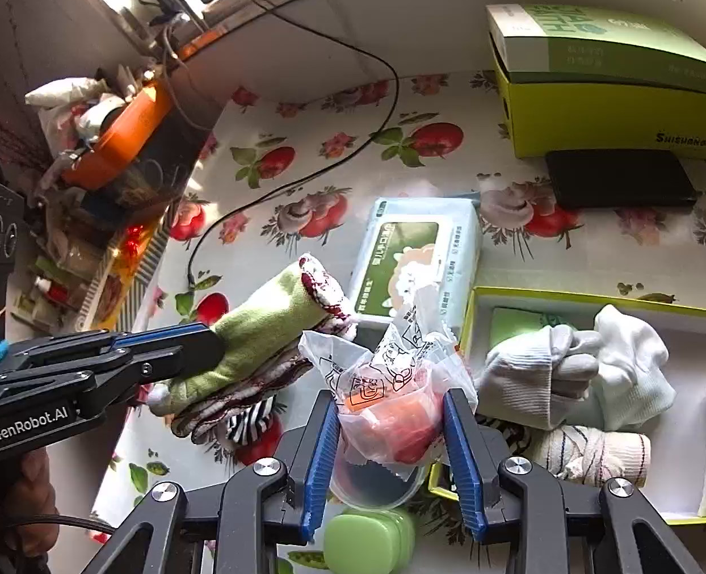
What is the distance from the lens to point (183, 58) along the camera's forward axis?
48.5 cm

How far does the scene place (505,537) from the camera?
0.189ft

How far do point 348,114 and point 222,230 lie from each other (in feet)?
0.85

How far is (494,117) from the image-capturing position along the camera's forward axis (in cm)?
37.7

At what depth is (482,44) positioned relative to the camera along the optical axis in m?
0.38

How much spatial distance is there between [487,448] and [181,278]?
0.50 metres

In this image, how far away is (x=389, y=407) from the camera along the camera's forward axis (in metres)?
0.11

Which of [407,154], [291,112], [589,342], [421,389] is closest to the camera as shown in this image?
[421,389]

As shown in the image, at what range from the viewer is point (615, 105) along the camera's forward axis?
9.11 inches

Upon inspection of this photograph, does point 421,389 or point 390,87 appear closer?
point 421,389

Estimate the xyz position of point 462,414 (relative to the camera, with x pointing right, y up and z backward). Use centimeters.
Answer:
(3.3, -3.9, -9.7)

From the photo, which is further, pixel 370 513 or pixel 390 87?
pixel 390 87

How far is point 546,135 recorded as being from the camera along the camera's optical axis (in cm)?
29.6

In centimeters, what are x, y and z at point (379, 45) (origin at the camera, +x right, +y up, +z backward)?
(2.9, 35.8, -42.6)

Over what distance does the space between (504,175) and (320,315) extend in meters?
0.28

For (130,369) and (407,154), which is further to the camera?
(407,154)

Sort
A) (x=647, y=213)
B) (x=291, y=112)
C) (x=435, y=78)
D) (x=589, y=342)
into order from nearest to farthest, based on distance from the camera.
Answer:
(x=589, y=342) < (x=647, y=213) < (x=435, y=78) < (x=291, y=112)

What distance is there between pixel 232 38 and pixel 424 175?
1.341ft

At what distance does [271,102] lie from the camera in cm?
56.4

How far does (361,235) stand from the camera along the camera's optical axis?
367 mm

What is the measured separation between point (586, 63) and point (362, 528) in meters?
0.40

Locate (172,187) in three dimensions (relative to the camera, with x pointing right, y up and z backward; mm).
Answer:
(-374, 207, -633)

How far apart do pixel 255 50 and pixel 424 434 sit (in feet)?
1.96
